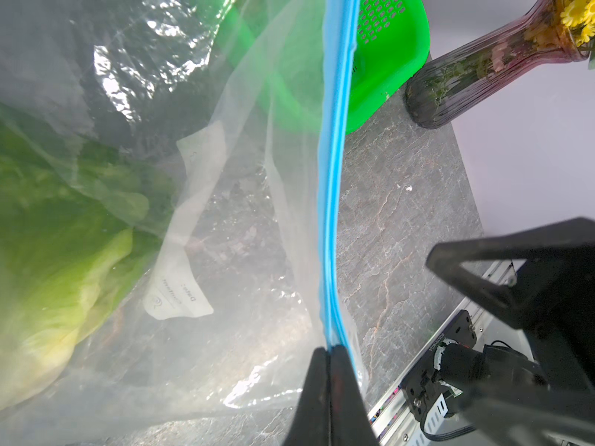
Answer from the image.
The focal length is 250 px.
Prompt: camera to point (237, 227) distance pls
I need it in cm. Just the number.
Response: 29.2

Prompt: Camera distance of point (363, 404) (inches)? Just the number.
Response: 2.6

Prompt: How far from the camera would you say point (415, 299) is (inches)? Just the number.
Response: 15.9

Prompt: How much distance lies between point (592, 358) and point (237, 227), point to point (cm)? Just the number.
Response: 27.9

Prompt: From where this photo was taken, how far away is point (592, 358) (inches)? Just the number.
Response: 3.5

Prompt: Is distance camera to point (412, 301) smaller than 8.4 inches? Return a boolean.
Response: False

